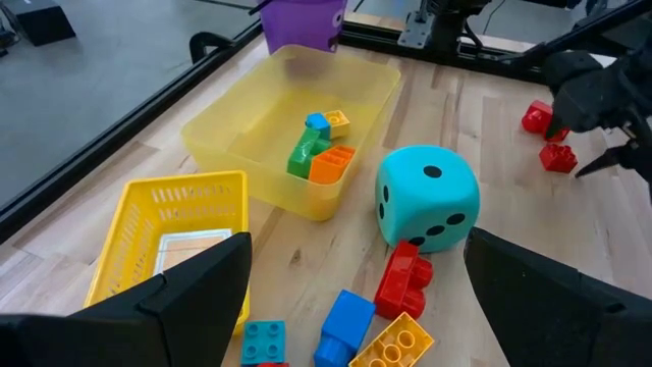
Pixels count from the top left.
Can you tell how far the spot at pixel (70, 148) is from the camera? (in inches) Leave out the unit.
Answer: 70.3
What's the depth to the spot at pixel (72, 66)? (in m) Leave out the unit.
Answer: 2.371
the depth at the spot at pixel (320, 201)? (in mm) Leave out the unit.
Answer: 333
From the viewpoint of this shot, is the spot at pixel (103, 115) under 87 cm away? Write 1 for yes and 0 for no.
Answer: 0
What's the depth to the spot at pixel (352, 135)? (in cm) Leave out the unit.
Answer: 46.5
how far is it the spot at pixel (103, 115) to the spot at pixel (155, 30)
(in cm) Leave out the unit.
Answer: 126.4
